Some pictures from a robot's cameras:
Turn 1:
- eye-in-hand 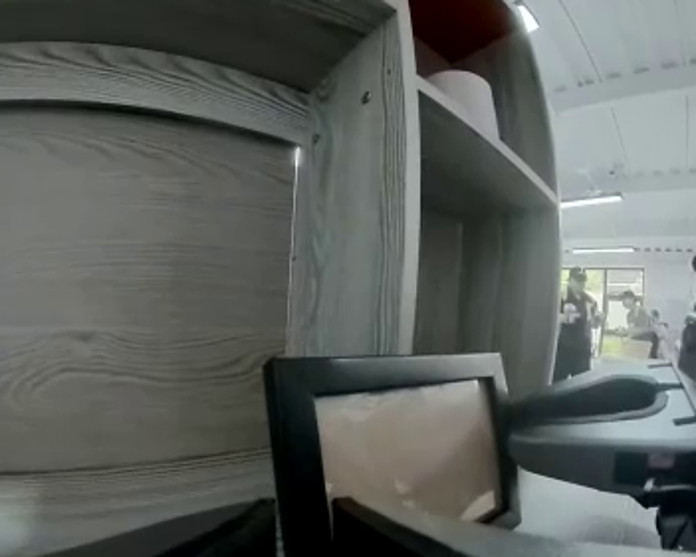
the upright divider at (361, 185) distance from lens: 7.7 in
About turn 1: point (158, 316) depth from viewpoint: 7.7 in
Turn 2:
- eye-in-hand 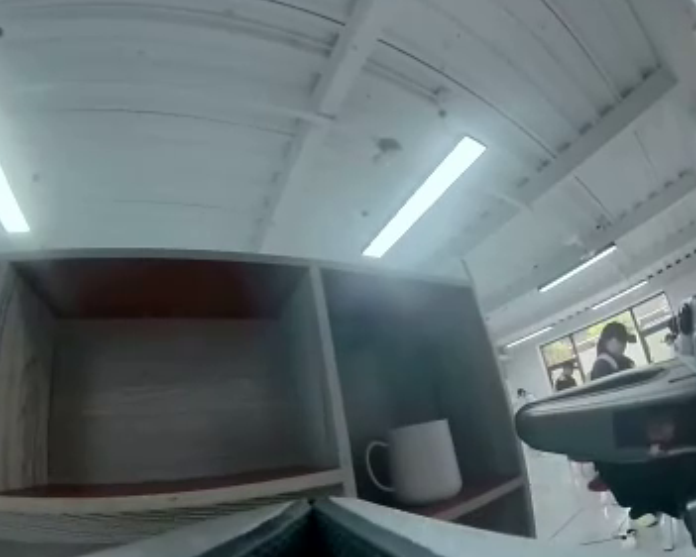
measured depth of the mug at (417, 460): 11.4 in
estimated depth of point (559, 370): 162.5 in
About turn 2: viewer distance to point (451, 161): 72.0 in
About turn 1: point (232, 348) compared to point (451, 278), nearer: point (232, 348)
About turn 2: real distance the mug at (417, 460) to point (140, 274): 14.0 in
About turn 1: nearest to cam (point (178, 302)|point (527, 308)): point (178, 302)
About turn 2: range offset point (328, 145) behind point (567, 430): 75.9 in
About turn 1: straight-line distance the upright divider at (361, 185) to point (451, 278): 9.9 in
